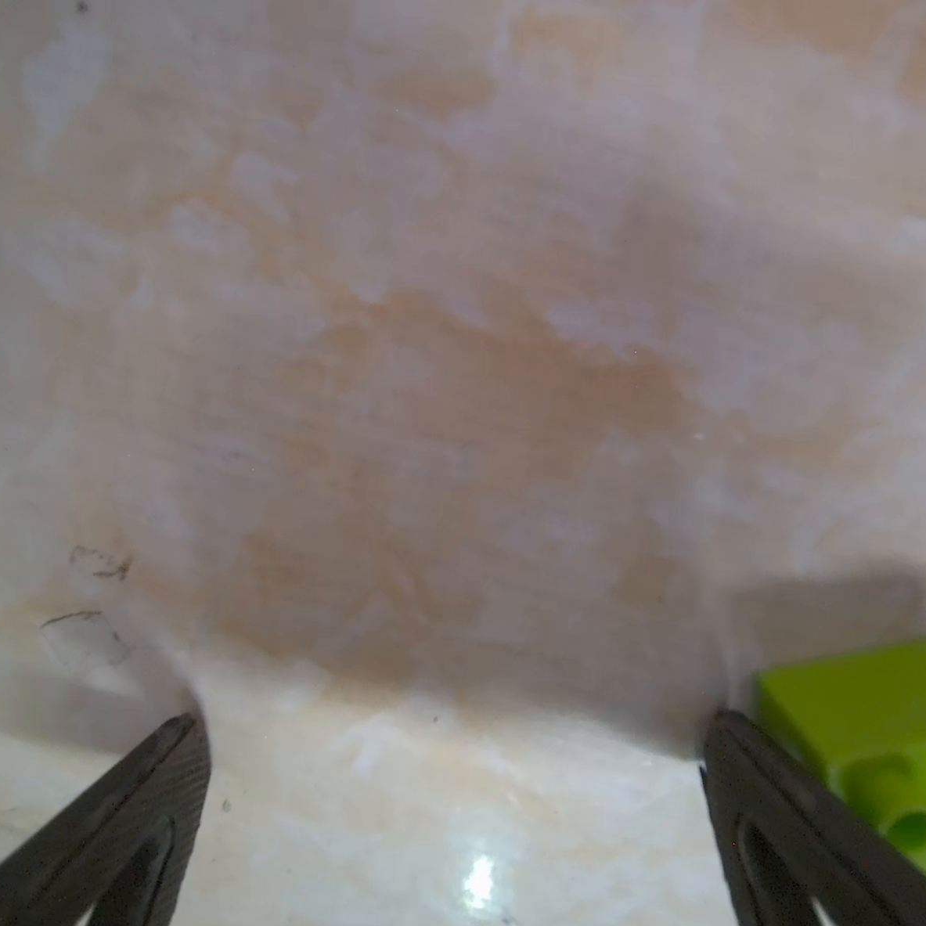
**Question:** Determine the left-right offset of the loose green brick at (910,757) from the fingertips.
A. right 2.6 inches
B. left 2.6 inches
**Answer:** A

